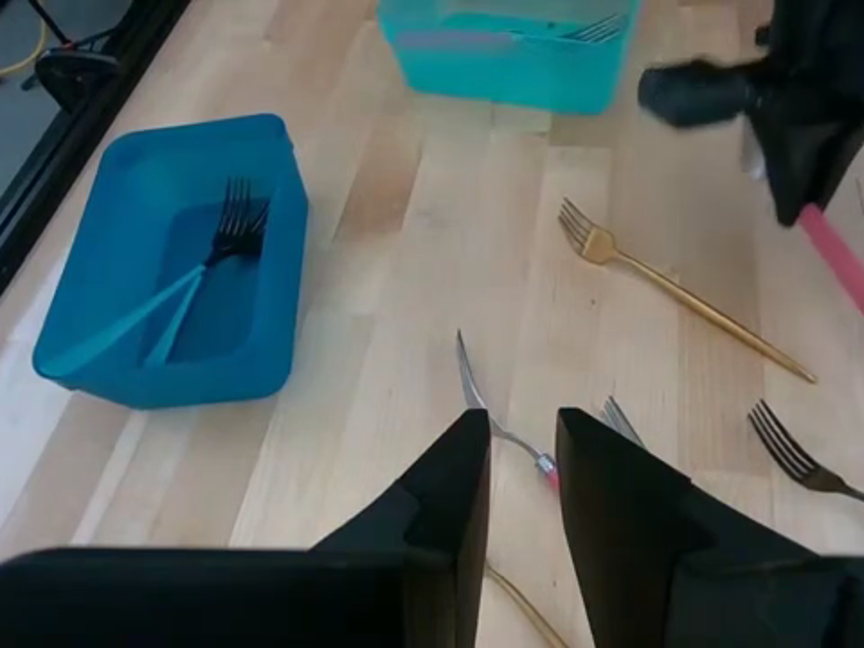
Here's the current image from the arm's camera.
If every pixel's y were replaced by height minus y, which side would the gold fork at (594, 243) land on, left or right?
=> right
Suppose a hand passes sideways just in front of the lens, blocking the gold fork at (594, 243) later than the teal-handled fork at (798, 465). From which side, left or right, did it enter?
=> right
